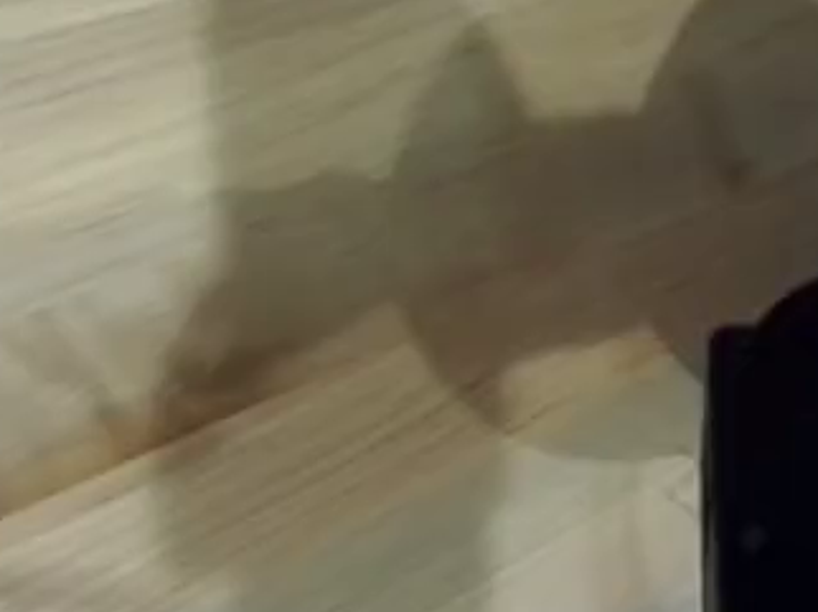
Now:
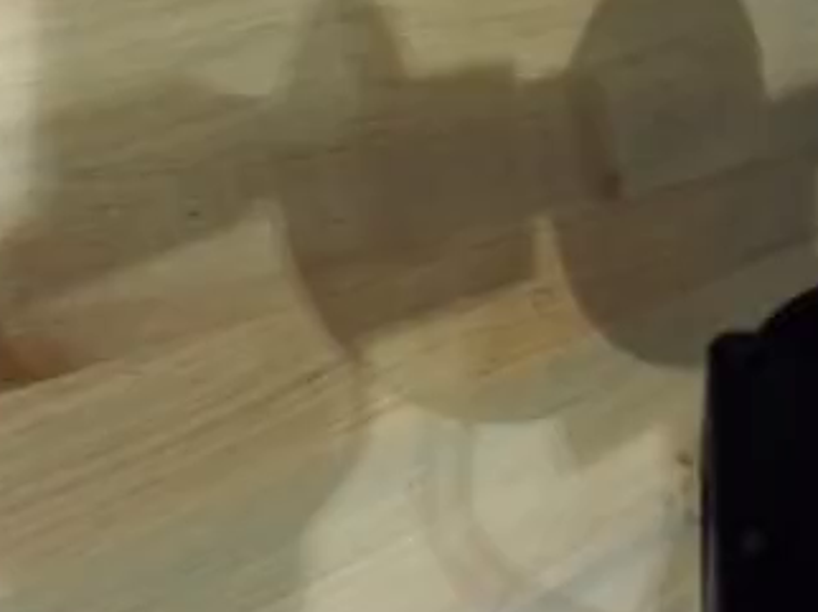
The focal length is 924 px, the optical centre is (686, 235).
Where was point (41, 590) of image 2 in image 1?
[269, 588]
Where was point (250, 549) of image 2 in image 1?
[440, 544]
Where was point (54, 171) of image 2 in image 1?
[232, 226]
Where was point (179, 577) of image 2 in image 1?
[382, 571]
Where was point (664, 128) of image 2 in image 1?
[785, 110]
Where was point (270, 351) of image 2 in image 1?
[435, 365]
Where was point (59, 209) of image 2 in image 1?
[241, 258]
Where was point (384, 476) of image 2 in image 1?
[553, 470]
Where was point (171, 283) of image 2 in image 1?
[342, 312]
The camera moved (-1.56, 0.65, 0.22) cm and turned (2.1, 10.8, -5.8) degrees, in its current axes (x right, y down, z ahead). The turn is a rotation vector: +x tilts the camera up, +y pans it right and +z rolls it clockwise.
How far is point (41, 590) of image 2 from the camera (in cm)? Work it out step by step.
Same point in image 1: (269, 588)
Lens distortion: small
Corrected for the turn = (269, 588) rotated by (-2.1, -10.8, 5.8) degrees = (-14, 613)
Shift in x = -14 - 41 = -55 px
Pixels from centre = -14 - 686 = -700 px
Depth = (focal length * move right - pixels from centre * move ahead) / shift = (924 * (-1.56) - (-700) * 0.22) / (-55) = (-1441.44 - (-154)) / (-55) = -1287.44 / (-55) = 23.4 cm
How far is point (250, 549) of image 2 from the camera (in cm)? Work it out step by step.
Same point in image 1: (440, 544)
Lens distortion: small
Corrected for the turn = (440, 544) rotated by (-2.1, -10.8, 5.8) degrees = (201, 569)
Shift in x = 201 - 250 = -49 px
Pixels from centre = 201 - 686 = -485 px
Depth = (focal length * move right - pixels from centre * move ahead) / shift = (924 * (-1.56) - (-485) * 0.22) / (-49) = (-1441.44 - (-106.7)) / (-49) = -1334.74 / (-49) = 27.2 cm
